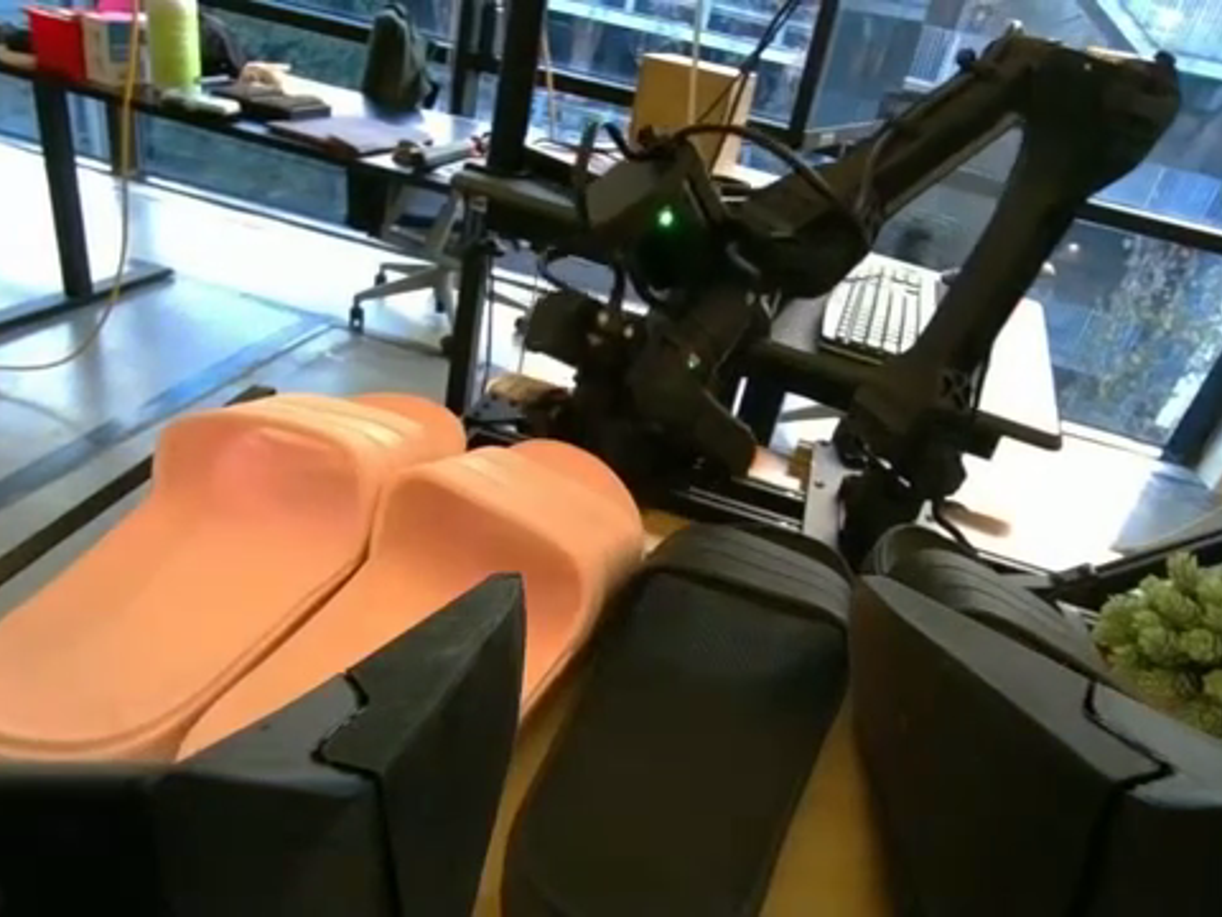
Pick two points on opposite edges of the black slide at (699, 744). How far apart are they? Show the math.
True size ~ 8.0 cm
Edge pixels: (581, 697), (803, 786)
Size in the image = sqrt((803 - 581)**2 + (786 - 697)**2) = 239 px
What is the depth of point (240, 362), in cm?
265.2
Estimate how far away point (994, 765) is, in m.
0.072
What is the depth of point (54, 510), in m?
1.880
